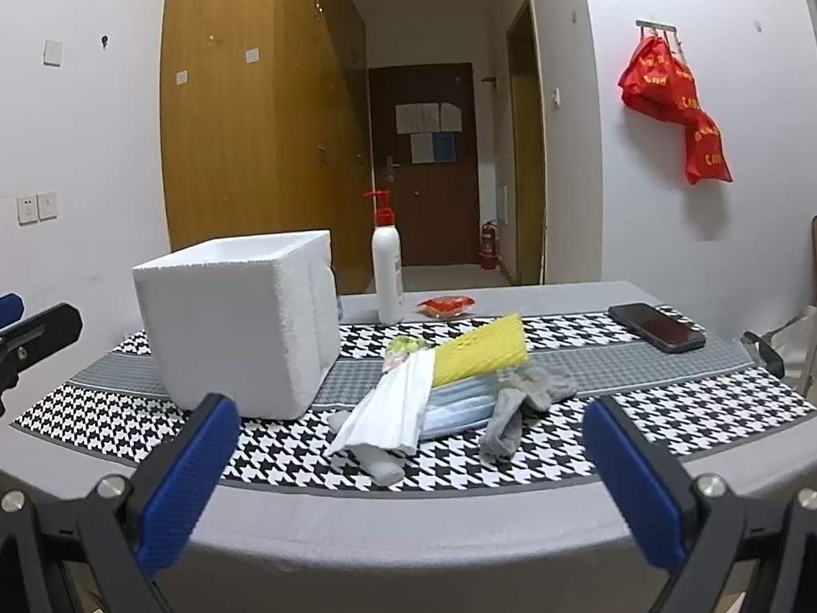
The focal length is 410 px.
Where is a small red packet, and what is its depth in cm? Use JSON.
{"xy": [440, 308], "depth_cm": 63.5}
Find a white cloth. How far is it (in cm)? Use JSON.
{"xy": [388, 420], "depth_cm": 32.2}
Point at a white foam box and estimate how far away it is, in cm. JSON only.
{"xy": [238, 314], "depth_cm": 35.2}
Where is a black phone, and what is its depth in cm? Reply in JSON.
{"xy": [665, 332], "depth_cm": 48.1}
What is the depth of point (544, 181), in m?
2.25
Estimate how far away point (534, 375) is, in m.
0.41
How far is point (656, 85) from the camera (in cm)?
118.2
